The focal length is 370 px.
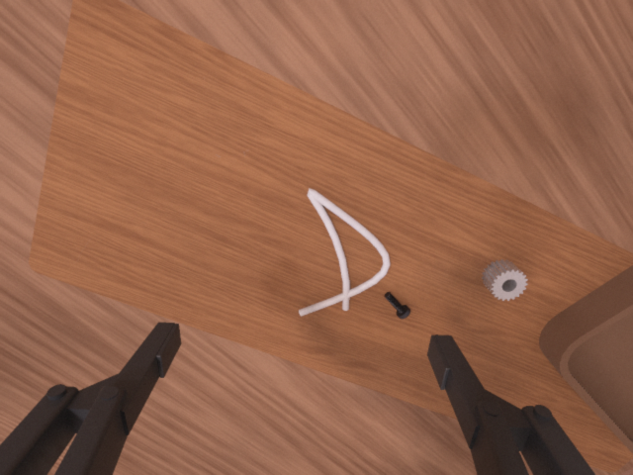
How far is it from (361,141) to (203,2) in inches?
4.86

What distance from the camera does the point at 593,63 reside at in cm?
22.7

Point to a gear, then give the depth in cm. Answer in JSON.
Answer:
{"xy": [500, 275], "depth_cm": 26.7}

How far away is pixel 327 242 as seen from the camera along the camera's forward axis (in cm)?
27.4

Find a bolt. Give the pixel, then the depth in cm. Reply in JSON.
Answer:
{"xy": [398, 306], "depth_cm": 28.7}

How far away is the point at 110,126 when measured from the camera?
0.24m

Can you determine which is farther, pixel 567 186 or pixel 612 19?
pixel 567 186

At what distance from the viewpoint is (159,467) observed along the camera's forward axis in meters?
0.37

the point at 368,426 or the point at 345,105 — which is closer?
the point at 345,105

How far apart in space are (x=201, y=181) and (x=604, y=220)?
29.2 centimetres

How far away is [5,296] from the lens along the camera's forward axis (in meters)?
0.29

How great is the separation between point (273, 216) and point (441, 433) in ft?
0.89

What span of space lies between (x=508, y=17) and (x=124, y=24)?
226 mm

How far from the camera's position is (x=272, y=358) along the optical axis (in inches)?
12.52

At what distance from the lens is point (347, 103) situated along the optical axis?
0.23m

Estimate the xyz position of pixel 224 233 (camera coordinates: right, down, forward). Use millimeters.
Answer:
(-68, -3, 270)

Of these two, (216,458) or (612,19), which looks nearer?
(612,19)

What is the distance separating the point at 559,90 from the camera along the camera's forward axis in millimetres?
233

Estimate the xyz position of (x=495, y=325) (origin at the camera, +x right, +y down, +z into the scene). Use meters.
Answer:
(0.148, 0.073, 0.306)
